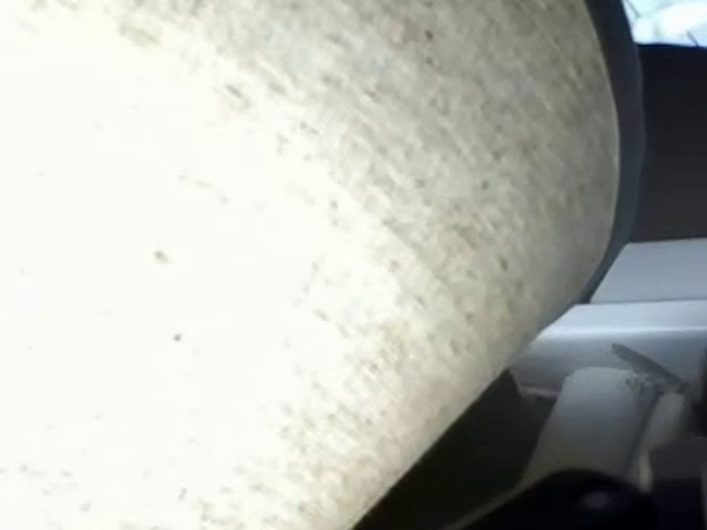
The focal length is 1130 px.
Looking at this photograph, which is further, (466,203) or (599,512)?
(466,203)

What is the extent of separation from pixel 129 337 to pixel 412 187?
0.064m

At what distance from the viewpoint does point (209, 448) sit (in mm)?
205

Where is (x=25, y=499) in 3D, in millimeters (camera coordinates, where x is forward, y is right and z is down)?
(188, -50, 37)

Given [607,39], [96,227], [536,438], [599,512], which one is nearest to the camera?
[599,512]

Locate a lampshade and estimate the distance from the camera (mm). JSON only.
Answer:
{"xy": [90, 257], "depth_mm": 197}

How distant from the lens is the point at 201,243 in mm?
204

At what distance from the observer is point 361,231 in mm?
221

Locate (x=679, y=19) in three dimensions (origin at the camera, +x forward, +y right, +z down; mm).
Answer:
(344, 101, -77)

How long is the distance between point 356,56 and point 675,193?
0.249 meters

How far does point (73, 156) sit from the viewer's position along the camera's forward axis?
198mm

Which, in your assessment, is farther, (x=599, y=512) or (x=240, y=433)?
(x=240, y=433)

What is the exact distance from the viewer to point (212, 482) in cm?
20.6

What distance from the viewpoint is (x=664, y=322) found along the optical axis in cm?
40.5

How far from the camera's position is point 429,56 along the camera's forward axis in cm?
23.1

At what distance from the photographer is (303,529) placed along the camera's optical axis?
229 mm

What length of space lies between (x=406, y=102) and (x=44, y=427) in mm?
91

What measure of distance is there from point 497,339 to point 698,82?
181 mm
